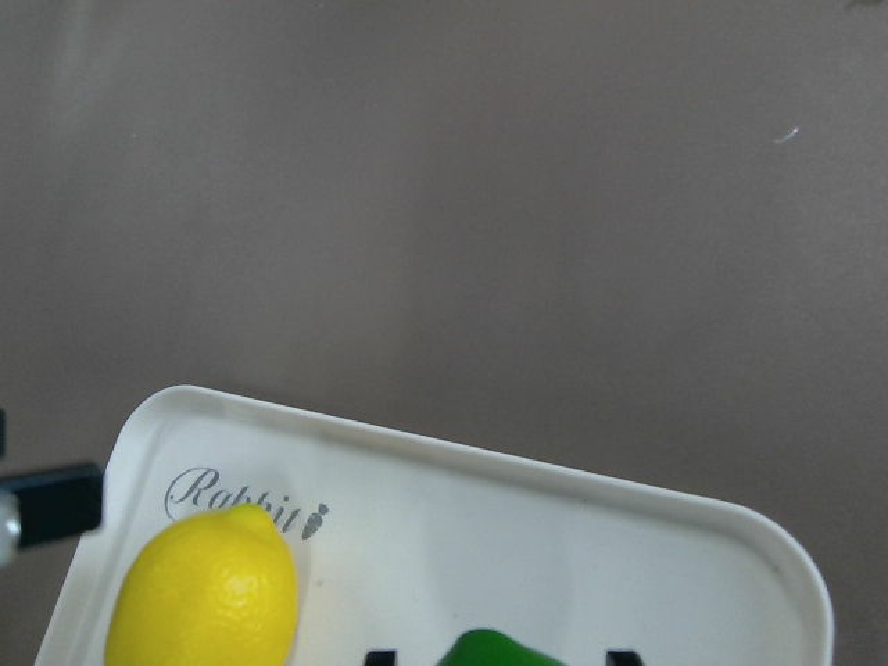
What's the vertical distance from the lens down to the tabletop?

26.2 cm

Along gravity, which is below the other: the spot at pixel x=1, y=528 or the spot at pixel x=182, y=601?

The spot at pixel x=182, y=601

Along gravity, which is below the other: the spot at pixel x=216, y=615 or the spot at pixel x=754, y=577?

The spot at pixel x=754, y=577

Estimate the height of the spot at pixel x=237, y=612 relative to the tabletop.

5.3 cm

